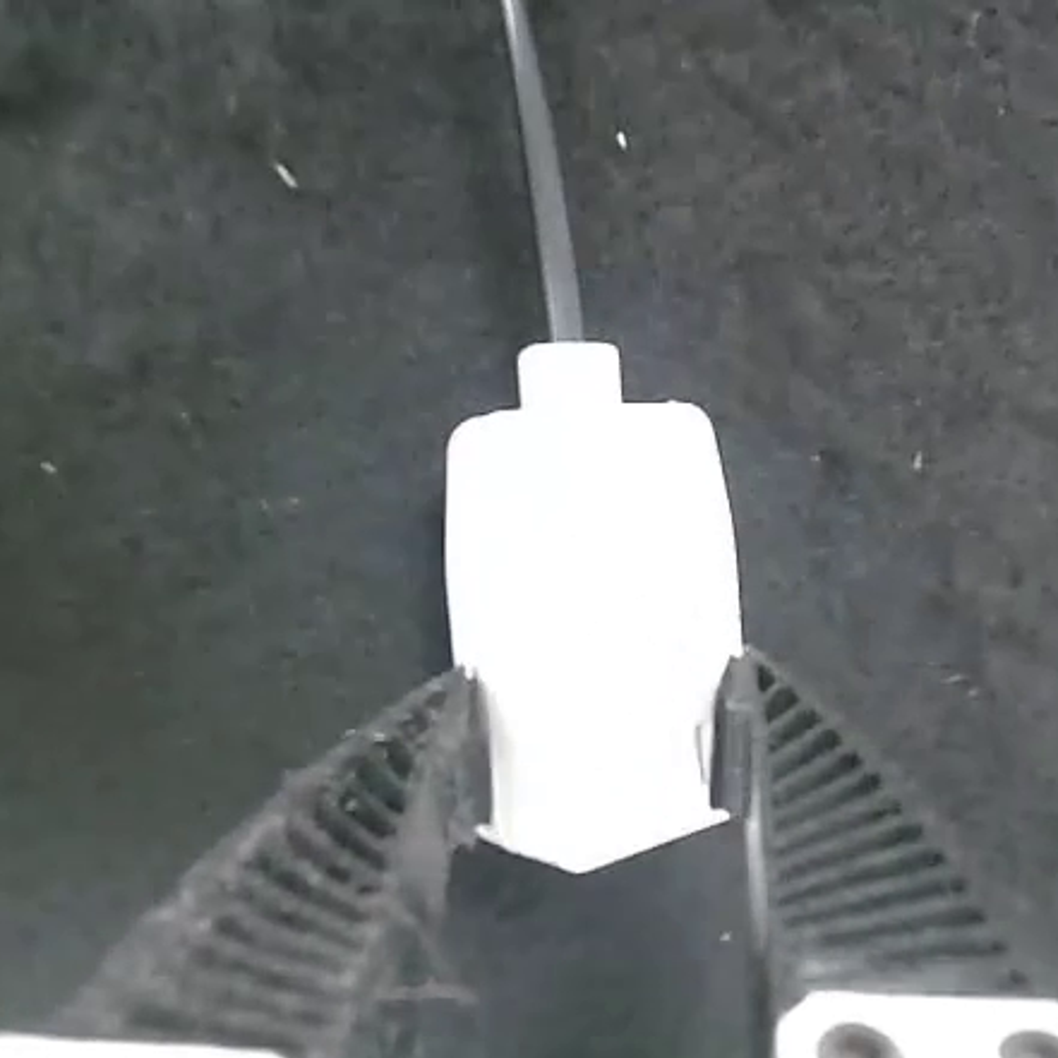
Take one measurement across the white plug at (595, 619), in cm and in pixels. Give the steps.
Physical size ≈ 5.7 cm
Opposite edges: (569, 341), (618, 859)
Size in the image = √((618 - 569)² + (859 - 341)²) = 520 px
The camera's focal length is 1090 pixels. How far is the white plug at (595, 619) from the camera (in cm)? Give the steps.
Depth = focal length · physical size / size in the image = 1090 · 5.7 / 520 = 11.9 cm
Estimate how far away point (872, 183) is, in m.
0.143
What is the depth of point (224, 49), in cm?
12.9
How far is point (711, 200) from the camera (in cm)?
14.0
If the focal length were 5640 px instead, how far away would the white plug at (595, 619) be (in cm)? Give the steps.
Depth = focal length · physical size / size in the image = 5640 · 5.7 / 520 = 61.8 cm
